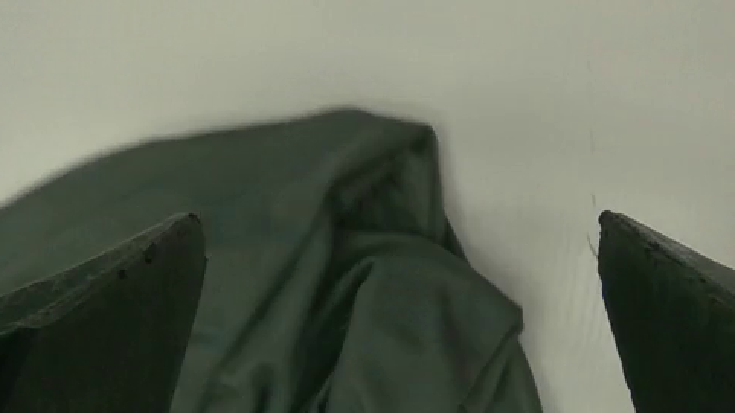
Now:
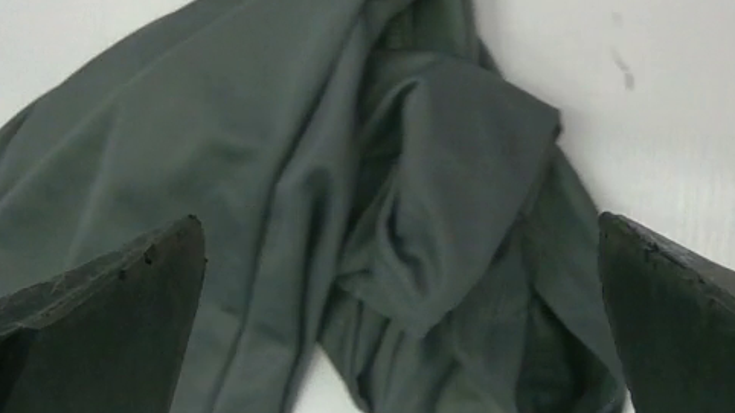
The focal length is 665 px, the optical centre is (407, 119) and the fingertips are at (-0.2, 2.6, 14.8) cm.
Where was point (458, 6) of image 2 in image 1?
[426, 187]
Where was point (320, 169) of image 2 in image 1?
[267, 367]
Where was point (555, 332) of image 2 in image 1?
out of view
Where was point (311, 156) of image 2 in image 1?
[263, 351]
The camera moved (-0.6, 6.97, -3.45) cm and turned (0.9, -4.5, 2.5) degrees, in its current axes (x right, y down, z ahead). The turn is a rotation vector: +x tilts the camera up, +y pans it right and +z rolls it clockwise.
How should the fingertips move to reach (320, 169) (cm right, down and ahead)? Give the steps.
Match in image 1: (267, 367)
Lens distortion: small
With the camera's turn undone = (267, 367) rotated by (-0.9, 4.5, -2.5) degrees = (331, 380)
Disparity in y = 380 - 169 = 211 px
Pixels from centre = 380 - 119 = 261 px
Depth = (focal length × move down - pixels from centre × move ahead) / disparity = (665 × 6.97 - 261 × (-3.45)) / 211 = (4635.05 - (-900.45)) / 211 = 5535.5 / 211 = 26.2 cm
Right of the camera = (x - centre x) × depth / focal length = (320 - 407) × 26.2 / 665 = -3.4 cm
Down from the camera = (y - centre y) × depth / focal length = (169 - 119) × 26.2 / 665 = 2.0 cm
Offset = (right, down, depth) - fingertips = (-3.4, 2.0, 26.2) - (-0.2, 2.6, 14.8) = (-3.2, -0.6, 11.4) cm
Between the fingers? no
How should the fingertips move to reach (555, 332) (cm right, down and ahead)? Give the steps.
Match in image 1: out of view, so can't triangulate
Estimated depth ≈ 27.8 cm
Right of the camera = (x - centre x) × depth / focal length = (555 - 407) × 27.8 / 665 = 6.2 cm
Down from the camera = (y - centre y) × depth / focal length = (332 - 119) × 27.8 / 665 = 8.9 cm
Offset = (right, down, depth) - fingertips = (6.2, 8.9, 27.8) - (-0.2, 2.6, 14.8) = (6.4, 6.3, 13.0) cm
Between the fingers? no
